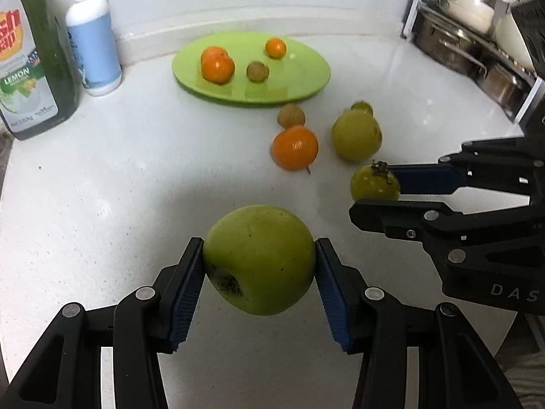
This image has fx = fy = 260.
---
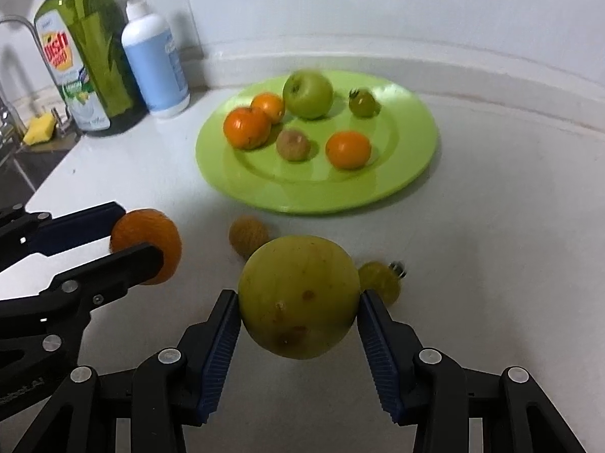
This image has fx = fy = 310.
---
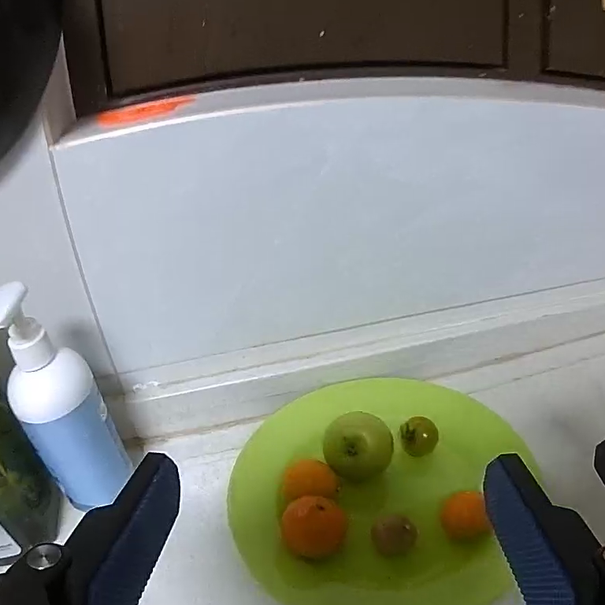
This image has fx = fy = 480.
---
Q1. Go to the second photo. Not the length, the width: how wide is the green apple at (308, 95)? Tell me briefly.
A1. I'd say 50 millimeters.

